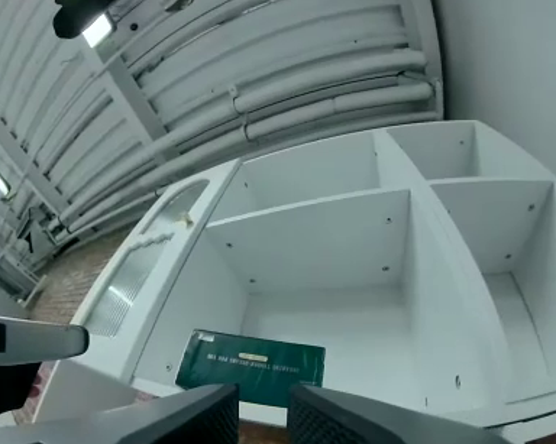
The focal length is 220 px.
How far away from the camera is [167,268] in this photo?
13.65 inches

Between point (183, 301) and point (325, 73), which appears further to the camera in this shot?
point (325, 73)

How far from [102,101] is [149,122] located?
0.621 metres

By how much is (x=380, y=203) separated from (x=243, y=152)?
1.090 meters

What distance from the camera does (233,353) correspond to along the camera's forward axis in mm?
208

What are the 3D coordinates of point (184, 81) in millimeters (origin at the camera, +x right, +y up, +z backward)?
(-586, 940, -1308)

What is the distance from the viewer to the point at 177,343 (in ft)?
0.994

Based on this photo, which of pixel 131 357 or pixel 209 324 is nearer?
pixel 131 357

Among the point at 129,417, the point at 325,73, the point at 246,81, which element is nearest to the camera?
the point at 129,417

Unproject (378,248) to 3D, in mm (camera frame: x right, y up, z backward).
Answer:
(195, -45, -403)

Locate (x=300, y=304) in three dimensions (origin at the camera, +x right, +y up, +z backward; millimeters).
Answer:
(55, -195, -493)

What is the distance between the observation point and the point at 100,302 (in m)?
0.387

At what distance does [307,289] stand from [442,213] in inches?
13.66

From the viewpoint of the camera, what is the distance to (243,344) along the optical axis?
0.216 meters

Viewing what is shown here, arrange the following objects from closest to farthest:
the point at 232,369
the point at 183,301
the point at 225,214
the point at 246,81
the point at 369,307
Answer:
the point at 232,369, the point at 183,301, the point at 369,307, the point at 225,214, the point at 246,81

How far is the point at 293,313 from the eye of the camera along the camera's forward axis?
1.575ft

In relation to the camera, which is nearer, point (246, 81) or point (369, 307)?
point (369, 307)

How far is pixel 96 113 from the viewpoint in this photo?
1.512m

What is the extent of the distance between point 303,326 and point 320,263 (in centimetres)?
14.6

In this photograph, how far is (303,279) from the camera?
496 millimetres

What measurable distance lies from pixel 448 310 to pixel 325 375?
0.871 feet

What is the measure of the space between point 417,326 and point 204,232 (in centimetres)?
44.4

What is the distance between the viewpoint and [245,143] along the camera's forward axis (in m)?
1.264
